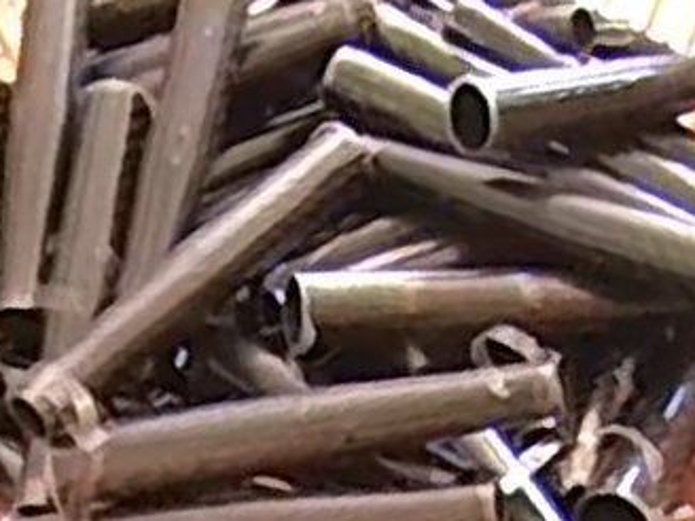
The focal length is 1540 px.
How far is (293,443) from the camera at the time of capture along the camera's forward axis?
0.436 metres

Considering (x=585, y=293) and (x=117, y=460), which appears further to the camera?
(x=585, y=293)

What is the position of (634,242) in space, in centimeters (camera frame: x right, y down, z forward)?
(8.9, -0.6, 47.7)

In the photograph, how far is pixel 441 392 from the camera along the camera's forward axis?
16.84 inches

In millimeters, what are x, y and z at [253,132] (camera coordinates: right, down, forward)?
(-35, -48, 584)

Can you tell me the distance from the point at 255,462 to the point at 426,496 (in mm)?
51

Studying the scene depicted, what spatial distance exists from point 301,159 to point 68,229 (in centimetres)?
8.0

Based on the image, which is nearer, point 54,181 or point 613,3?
point 54,181

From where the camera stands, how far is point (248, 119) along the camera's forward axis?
1.915 feet

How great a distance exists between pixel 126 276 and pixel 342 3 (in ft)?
0.443

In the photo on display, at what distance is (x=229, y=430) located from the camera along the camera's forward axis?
437 mm

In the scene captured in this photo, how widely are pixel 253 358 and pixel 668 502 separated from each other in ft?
0.447

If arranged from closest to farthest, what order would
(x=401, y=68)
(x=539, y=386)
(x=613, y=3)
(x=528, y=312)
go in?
(x=539, y=386) < (x=528, y=312) < (x=401, y=68) < (x=613, y=3)

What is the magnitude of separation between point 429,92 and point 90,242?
0.409 ft

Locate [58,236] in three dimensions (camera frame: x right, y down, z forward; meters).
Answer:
(-0.095, -0.008, 0.509)

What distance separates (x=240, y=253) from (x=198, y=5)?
102 millimetres

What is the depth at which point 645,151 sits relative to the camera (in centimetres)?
54.1

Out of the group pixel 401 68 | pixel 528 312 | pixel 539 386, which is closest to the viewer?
pixel 539 386

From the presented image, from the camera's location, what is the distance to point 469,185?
50.9 centimetres

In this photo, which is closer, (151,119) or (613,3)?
(151,119)

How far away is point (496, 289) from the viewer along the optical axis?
47.7 centimetres

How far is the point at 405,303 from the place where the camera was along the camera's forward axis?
1.543ft

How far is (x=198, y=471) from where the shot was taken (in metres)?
0.438
